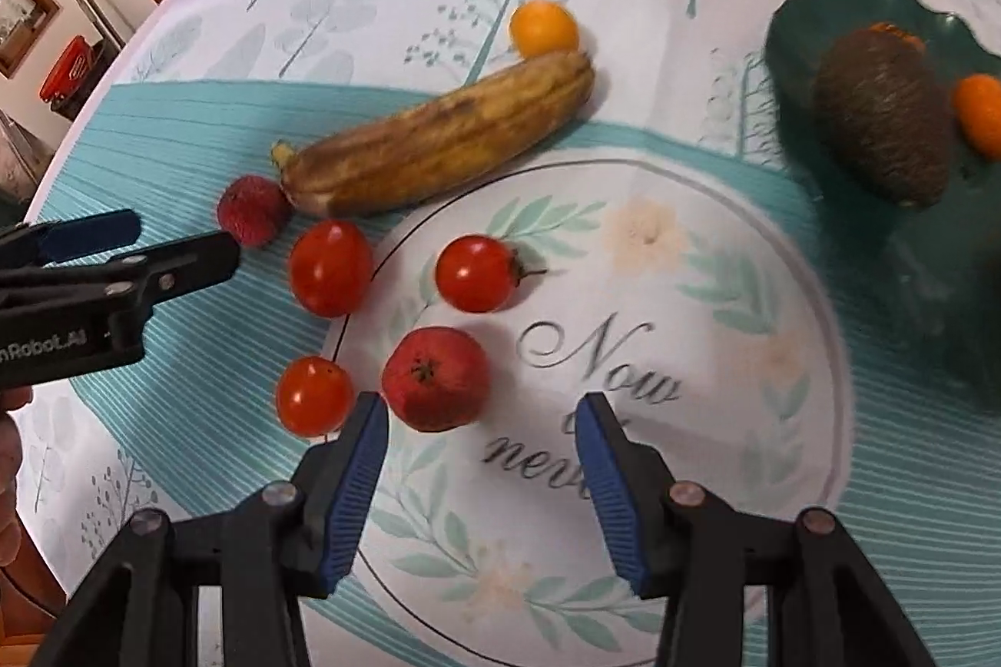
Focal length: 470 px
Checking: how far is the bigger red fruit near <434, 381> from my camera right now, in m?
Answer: 0.138m.
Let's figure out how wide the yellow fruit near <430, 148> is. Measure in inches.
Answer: 1.4in.
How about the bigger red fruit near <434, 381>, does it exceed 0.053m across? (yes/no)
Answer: No.
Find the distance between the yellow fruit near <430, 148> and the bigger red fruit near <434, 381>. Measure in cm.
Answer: 8.3cm.
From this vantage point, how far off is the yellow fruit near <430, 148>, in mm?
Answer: 165mm.
